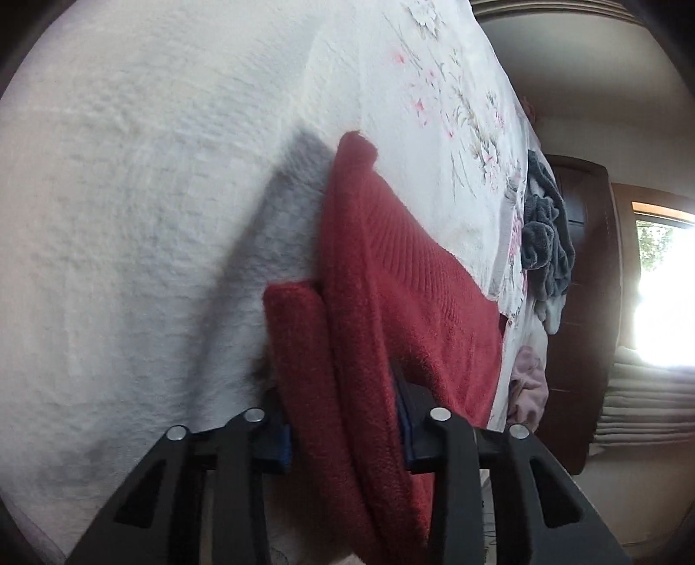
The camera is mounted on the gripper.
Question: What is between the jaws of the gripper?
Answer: a red knitted fabric item

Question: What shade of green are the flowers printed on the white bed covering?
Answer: The printed flowers are pink, not green.

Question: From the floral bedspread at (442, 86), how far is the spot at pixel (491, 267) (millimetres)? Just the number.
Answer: 293

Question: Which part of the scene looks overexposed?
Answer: The window on the right is so bright that most of it is washed out to white.

